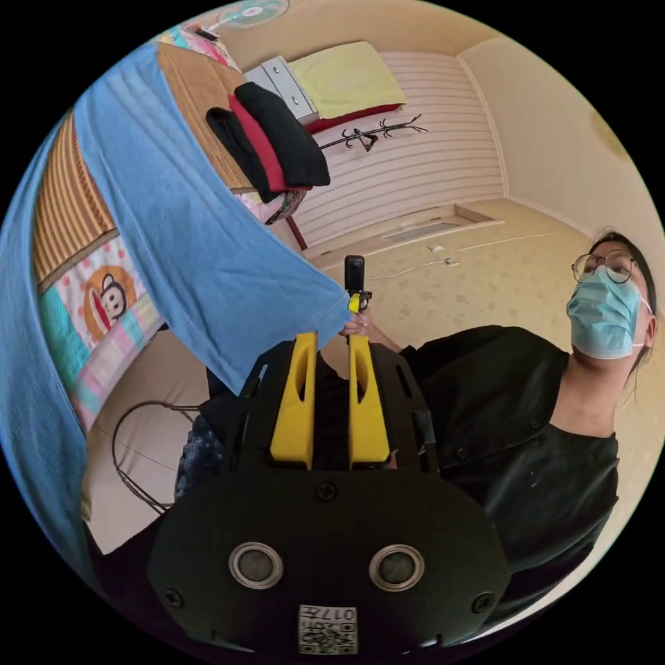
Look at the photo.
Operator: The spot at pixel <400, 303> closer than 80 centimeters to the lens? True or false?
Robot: False
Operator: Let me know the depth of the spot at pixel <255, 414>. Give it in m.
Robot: Around 0.073 meters
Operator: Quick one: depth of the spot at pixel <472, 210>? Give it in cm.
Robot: Around 172.5 centimeters
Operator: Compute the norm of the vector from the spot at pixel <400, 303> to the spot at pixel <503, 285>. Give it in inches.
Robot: Around 27.8 inches
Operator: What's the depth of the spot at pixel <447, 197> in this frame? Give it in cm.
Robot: Around 193.9 centimeters
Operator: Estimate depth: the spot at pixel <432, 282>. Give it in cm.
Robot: Around 119.7 centimeters
